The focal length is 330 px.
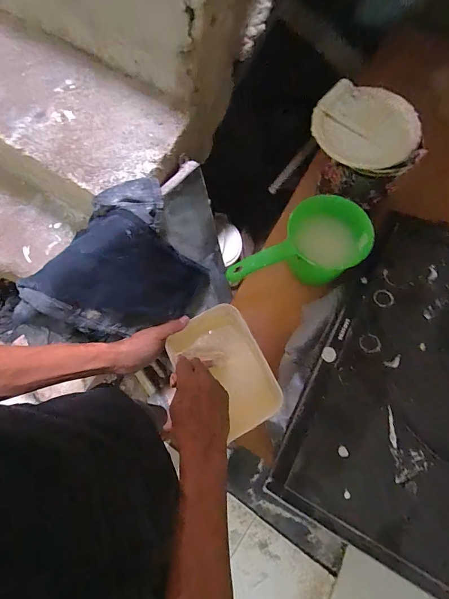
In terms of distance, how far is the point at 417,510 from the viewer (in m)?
0.444

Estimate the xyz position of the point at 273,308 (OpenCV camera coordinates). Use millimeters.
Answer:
(97, 18, 654)

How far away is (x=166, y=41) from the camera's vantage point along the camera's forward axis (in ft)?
1.857

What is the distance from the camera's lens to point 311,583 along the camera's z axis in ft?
3.490

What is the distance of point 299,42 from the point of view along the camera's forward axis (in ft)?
3.566

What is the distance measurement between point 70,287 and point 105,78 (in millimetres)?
425

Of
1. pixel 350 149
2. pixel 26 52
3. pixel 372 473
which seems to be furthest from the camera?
pixel 26 52

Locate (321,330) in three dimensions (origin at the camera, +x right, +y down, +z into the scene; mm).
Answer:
(172, 54, 586)

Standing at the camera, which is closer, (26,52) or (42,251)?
(26,52)

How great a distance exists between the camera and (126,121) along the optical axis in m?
0.634

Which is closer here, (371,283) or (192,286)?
(371,283)

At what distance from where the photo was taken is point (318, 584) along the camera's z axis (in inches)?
41.84

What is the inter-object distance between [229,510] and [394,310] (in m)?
0.928

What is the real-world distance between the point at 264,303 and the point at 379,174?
0.300 meters

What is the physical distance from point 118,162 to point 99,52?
22.9 cm

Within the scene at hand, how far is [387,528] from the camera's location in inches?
17.29

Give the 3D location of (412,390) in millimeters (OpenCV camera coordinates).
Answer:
(288, 140, 508)

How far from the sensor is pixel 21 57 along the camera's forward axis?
65.3 centimetres

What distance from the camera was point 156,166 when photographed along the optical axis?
633 mm

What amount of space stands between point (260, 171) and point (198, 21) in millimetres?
713

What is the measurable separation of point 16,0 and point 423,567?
1137mm

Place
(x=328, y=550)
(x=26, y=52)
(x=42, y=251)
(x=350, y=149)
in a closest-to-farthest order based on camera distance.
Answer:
(x=350, y=149) → (x=26, y=52) → (x=42, y=251) → (x=328, y=550)
